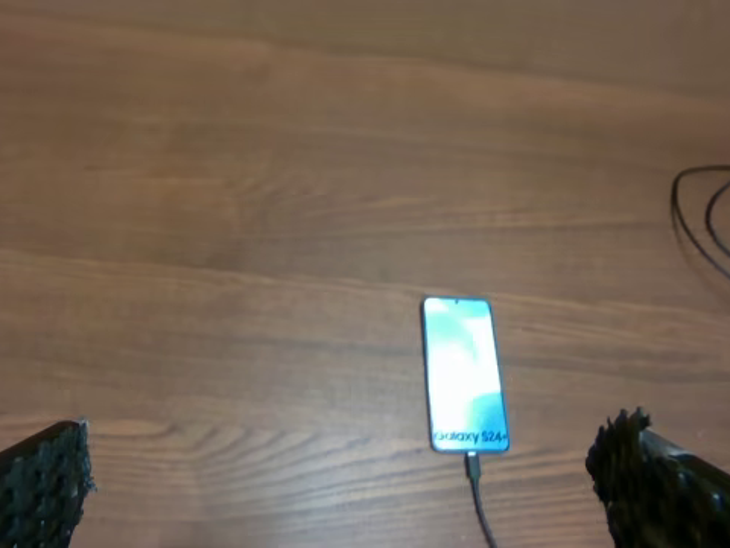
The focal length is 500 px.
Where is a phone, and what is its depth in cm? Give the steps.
Pixel: (464, 378)
Edges: (456, 297), (471, 450)
Size in the image = sqrt((471 - 456)^2 + (450 - 297)^2) = 154 px
True size: about 15.6 cm
Distance = focal length * true size / size in the image = 500 * 15.6 / 154 = 50.6 cm
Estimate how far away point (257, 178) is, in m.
0.586
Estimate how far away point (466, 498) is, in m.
0.449
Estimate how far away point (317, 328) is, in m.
0.509
